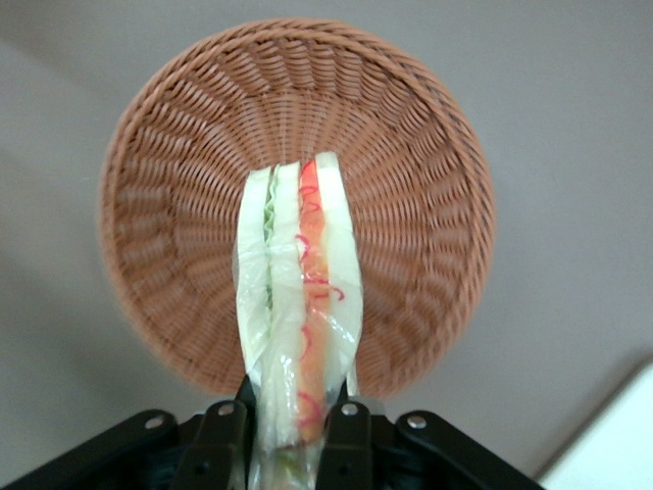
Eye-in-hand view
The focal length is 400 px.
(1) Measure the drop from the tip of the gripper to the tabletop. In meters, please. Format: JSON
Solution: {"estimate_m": 0.189}
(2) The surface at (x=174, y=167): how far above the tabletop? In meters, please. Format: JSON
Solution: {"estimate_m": 0.015}
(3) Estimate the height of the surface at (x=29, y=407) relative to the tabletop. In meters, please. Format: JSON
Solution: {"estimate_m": 0.000}
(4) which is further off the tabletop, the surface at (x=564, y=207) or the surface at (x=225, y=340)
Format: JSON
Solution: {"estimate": "surface at (x=225, y=340)"}
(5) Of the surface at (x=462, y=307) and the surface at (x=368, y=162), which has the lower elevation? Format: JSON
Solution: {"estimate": "surface at (x=368, y=162)"}
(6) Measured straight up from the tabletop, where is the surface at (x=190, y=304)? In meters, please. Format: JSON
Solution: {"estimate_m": 0.019}
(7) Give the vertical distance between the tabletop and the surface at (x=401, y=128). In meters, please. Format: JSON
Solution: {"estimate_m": 0.022}
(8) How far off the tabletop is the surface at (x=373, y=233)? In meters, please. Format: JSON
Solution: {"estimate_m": 0.018}
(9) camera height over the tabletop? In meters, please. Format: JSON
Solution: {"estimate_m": 0.342}
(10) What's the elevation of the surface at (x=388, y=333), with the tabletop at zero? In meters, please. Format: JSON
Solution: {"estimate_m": 0.028}
